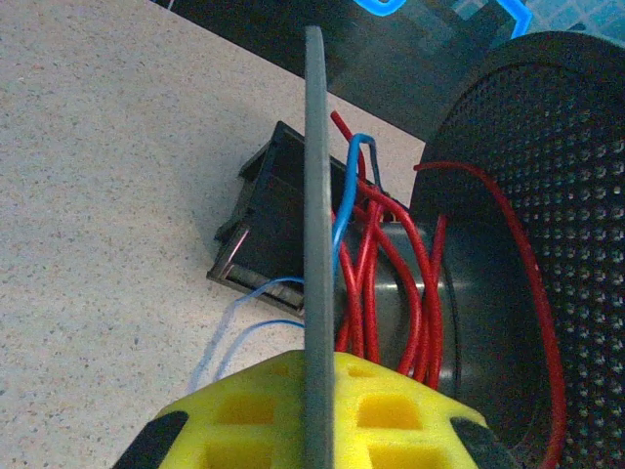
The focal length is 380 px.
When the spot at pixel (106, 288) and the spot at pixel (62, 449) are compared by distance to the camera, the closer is the spot at pixel (62, 449).
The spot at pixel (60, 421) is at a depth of 287 mm.
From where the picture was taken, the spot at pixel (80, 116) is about 369 mm away.
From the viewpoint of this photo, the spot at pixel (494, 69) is 125 mm away.
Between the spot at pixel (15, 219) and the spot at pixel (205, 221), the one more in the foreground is the spot at pixel (15, 219).
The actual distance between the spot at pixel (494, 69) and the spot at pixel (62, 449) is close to 365 mm.
